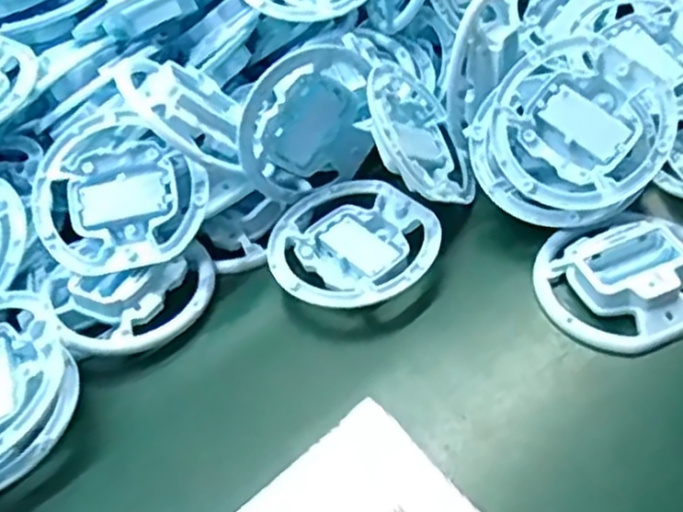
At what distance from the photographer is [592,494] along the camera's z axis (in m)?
0.344

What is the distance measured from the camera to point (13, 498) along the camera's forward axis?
0.396 m

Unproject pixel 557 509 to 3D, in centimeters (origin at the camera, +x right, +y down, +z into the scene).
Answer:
(10.1, 11.9, 33.9)

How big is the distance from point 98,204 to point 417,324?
8.40 inches

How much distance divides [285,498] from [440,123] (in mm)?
276

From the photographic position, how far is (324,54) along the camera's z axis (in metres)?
0.455

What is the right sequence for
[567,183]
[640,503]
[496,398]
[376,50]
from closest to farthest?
1. [640,503]
2. [496,398]
3. [567,183]
4. [376,50]

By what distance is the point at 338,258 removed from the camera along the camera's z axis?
46.7 centimetres

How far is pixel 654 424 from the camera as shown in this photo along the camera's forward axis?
36.4 cm

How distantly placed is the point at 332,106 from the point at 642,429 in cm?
27.4

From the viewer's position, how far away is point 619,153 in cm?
43.2

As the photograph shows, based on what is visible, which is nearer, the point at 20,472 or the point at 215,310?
the point at 20,472

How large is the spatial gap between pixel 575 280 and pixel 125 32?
1.153ft

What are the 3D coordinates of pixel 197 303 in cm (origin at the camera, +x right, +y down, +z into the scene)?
(-8.9, 3.0, 46.1)

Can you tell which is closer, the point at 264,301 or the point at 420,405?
the point at 420,405

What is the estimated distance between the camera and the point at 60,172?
47.4 cm

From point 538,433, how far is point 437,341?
80 millimetres

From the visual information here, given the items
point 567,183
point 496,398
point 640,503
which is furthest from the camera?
point 567,183

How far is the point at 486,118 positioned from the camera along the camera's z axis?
461 mm

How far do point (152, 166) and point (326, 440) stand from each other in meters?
0.214

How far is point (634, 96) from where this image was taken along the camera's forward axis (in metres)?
0.435

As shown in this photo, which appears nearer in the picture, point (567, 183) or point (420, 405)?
point (420, 405)

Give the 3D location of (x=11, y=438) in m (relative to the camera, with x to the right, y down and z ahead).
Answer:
(-0.166, 0.092, 0.384)
